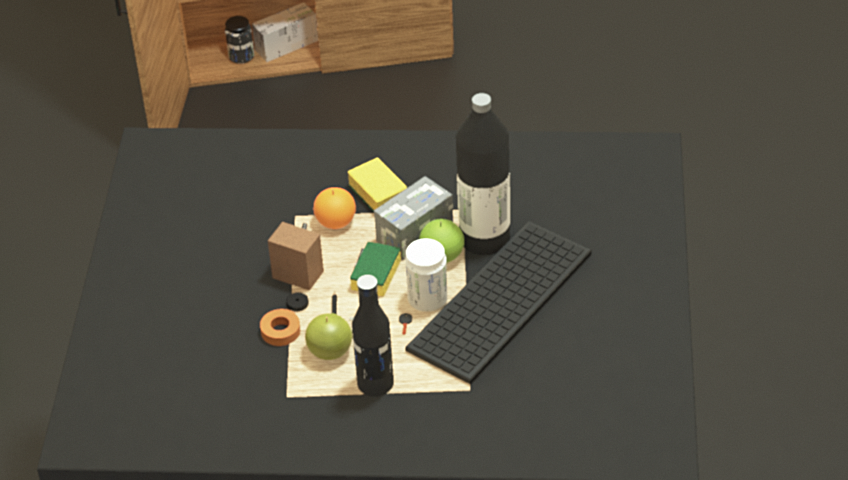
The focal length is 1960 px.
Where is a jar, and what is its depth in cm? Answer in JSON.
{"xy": [426, 275], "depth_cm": 320.1}
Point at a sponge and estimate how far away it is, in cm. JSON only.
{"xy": [377, 265], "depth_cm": 330.7}
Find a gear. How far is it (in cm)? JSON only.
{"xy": [297, 302], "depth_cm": 328.2}
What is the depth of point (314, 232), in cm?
328.6
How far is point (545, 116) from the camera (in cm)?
504.1
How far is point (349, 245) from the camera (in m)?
3.390
